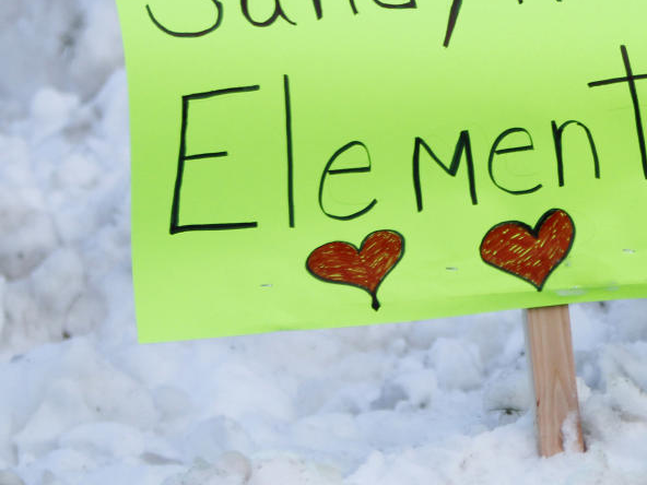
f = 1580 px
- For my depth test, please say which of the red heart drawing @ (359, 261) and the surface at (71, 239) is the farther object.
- the surface at (71, 239)
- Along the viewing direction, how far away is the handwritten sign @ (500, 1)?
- around 1.4 m
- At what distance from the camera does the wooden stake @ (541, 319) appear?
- around 1.5 m
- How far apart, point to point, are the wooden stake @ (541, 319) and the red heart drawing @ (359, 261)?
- around 0.2 m
